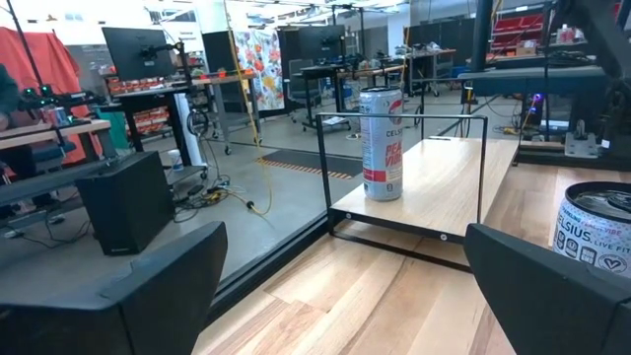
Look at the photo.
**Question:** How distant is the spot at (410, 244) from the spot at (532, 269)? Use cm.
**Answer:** About 36.6 centimeters

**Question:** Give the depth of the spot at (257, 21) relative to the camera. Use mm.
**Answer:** About 4674 millimeters

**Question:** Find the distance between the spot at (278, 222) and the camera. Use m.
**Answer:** About 2.428 meters

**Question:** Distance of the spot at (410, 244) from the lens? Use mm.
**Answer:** About 431 millimeters

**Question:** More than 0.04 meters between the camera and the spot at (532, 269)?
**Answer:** Yes

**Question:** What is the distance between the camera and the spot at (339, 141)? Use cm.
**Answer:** About 433.6 centimeters

